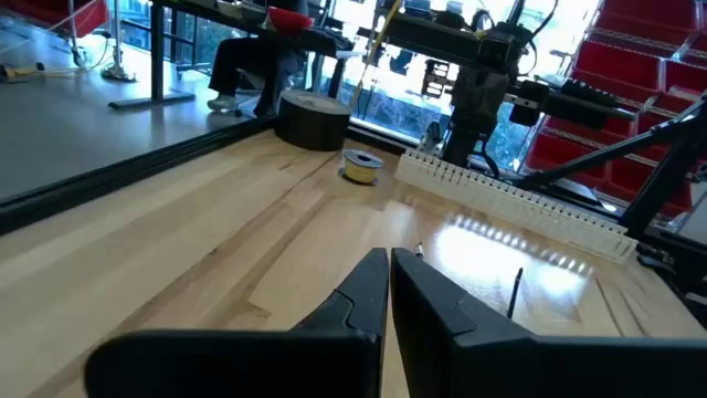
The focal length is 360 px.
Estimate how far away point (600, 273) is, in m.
0.572
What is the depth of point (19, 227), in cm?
30.2
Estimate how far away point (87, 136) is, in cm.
225.9
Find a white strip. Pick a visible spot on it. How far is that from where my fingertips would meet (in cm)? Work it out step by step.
Where the fingertips would meet: at (389, 264), depth ≈ 11.0 cm
White strip: at (519, 206), depth ≈ 65.9 cm
Ahead = object depth − fingertip depth = 65.9 − 11.0 = 54.9 cm
Right of the fingertips ≈ 29.2 cm
Down from the fingertips ≈ -1.2 cm
Total distance = √(ahead² + right² + down²) = √(54.9² + 29.2² + (-1.2)²) = 62.2 cm
